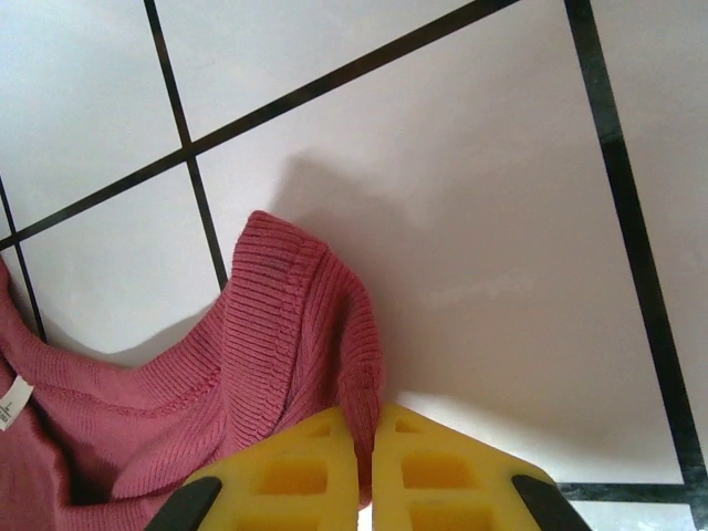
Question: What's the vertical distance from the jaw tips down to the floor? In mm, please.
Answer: ~15mm.

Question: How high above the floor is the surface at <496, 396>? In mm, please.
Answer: ~0mm.

